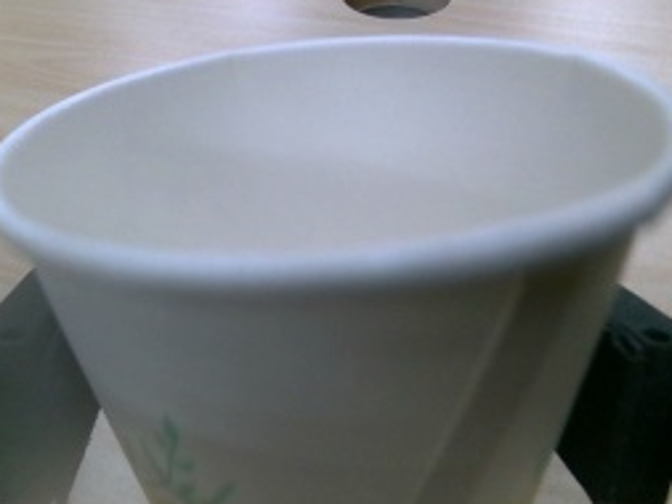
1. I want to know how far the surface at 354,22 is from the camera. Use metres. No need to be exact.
0.25 metres
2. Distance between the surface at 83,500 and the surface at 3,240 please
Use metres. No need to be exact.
0.09 metres
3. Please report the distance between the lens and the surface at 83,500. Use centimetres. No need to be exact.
12 centimetres
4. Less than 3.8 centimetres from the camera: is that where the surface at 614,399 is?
No
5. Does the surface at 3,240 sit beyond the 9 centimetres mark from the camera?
Yes
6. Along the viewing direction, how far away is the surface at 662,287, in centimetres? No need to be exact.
16 centimetres
